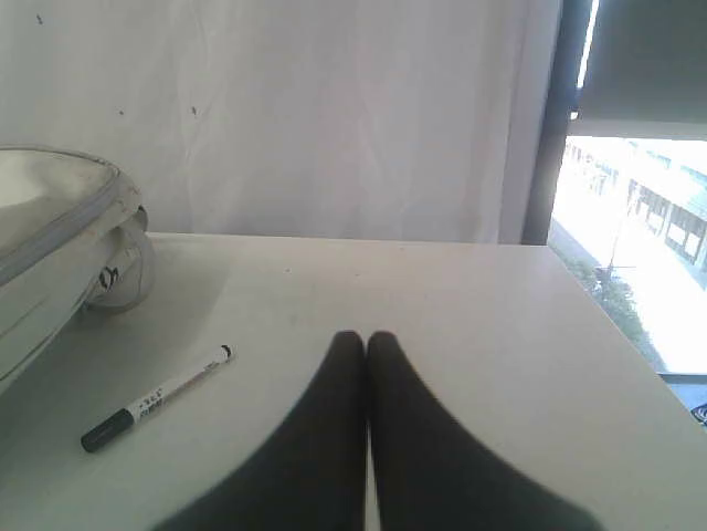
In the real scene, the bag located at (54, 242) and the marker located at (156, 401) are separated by 14.5cm, point to point.
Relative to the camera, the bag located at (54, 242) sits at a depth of 42.4cm.
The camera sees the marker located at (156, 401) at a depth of 43.0cm.
